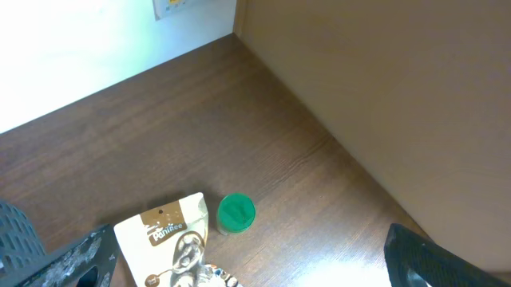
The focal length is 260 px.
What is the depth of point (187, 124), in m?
0.599
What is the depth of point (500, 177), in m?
0.419
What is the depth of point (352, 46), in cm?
50.3
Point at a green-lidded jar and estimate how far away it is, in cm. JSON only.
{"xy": [236, 208], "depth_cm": 45.2}
